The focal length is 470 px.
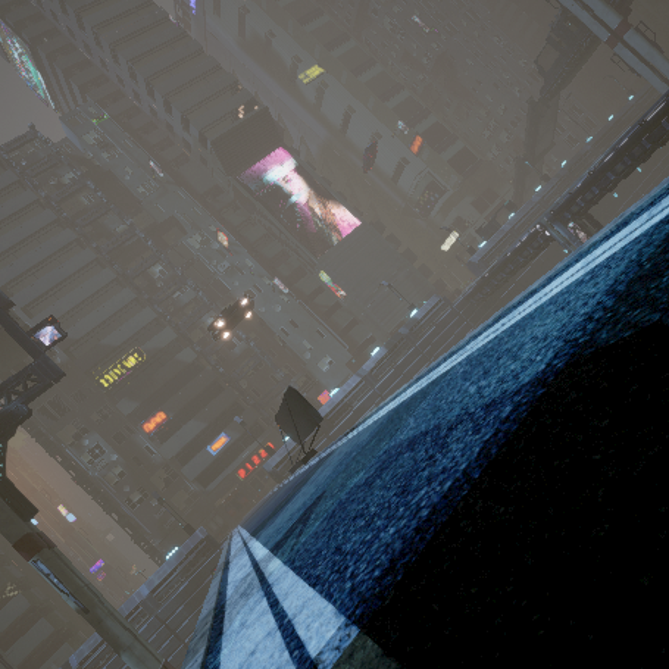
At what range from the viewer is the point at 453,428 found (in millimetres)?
2742

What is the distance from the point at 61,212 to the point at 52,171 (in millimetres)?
6571

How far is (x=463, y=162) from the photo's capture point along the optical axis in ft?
252

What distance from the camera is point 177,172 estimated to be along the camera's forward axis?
62024 mm

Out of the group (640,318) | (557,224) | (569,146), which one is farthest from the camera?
(569,146)

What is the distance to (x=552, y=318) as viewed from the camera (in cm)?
302

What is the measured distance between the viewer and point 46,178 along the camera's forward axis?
56446 mm

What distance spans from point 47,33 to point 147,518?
63.8 metres

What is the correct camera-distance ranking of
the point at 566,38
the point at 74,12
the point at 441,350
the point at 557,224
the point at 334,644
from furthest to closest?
the point at 74,12, the point at 566,38, the point at 441,350, the point at 557,224, the point at 334,644

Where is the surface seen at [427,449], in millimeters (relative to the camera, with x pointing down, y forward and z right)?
(724, 2870, 582)

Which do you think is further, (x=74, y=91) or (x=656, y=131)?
(x=74, y=91)

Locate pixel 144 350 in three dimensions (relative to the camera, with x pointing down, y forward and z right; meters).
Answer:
(1.85, 48.24, -19.20)

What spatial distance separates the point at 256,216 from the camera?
200 feet

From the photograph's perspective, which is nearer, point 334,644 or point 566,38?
point 334,644

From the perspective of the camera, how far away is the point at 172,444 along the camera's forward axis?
4530 centimetres

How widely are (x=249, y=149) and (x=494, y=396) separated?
63424mm

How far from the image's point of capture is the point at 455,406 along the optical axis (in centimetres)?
326

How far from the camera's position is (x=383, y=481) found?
317cm

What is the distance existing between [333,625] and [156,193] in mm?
63233

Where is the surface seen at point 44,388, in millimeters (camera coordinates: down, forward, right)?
(3043, 25540, -15612)

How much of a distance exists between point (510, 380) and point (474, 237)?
78.7m

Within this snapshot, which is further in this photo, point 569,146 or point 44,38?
point 569,146

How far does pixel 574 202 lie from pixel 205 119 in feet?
143
